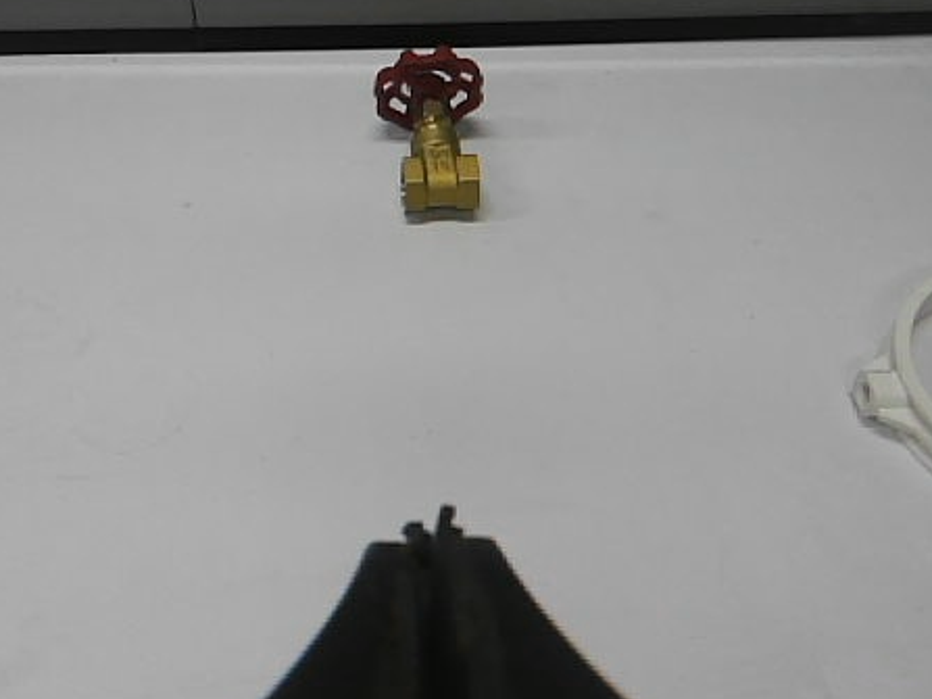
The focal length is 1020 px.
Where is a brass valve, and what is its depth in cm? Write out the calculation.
Pixel: (426, 90)
Edges: (428, 55), (428, 209)
Apparent size = 209 - 55 = 154 px
Physical size ≈ 7.2 cm
Distance = focal length * physical size / apparent size = 1020 * 7.2 / 154 = 47.7 cm
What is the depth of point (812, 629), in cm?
34.3
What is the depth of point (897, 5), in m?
0.564
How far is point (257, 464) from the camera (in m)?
0.379
